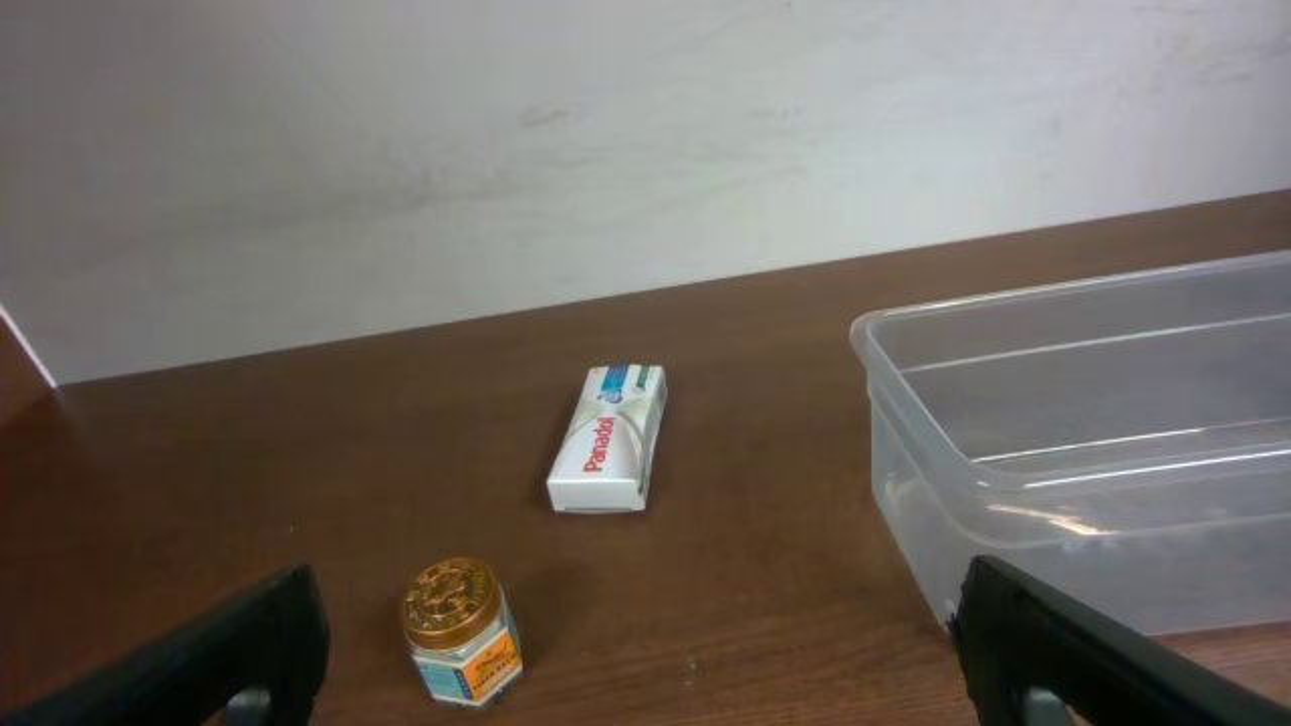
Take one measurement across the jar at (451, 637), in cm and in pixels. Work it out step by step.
Physical size ≈ 4.0 cm
Opposite edges: (410, 651), (512, 617)
Apparent size = √((512 − 410)² + (651 − 617)²) = 108 px
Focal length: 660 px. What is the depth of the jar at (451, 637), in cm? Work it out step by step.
Distance = focal length × physical size ÷ apparent size = 660 × 4.0 ÷ 108 = 24.4 cm
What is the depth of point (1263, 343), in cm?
33.3
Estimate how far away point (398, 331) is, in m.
0.620
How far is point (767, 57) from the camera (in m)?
0.536
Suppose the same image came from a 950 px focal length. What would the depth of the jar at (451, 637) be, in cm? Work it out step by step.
Distance = focal length × physical size ÷ apparent size = 950 × 4.0 ÷ 108 = 35.2 cm
